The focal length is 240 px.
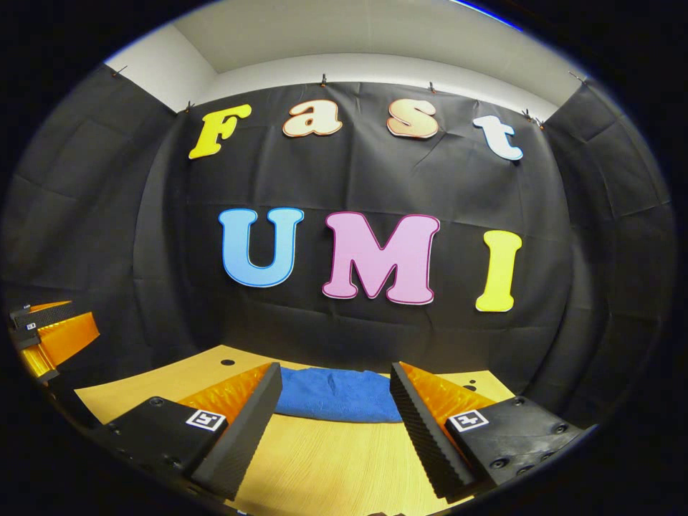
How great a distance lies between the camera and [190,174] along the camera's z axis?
2.627 feet

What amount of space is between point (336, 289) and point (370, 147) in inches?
22.19

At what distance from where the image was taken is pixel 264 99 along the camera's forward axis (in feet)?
2.48

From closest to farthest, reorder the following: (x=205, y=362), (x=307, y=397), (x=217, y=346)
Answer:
1. (x=307, y=397)
2. (x=205, y=362)
3. (x=217, y=346)

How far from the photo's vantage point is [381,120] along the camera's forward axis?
0.71 metres

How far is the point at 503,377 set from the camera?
0.64 metres

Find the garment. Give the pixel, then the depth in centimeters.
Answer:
[335, 395], 53.1 centimeters

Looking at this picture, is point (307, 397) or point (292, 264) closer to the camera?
point (307, 397)

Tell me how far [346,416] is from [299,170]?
85.2 cm

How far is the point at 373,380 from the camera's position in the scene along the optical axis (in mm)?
643

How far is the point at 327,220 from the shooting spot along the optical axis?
728mm

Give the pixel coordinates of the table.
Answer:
(329, 466)

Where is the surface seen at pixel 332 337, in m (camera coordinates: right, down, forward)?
(-0.038, 0.307, 0.740)

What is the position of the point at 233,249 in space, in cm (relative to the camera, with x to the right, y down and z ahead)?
(-39.8, -3.9, 76.4)

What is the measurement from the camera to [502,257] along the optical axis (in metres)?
0.66

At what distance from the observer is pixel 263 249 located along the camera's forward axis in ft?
2.48

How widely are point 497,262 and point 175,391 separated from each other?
1.09 meters

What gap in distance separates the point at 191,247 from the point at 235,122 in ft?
2.16
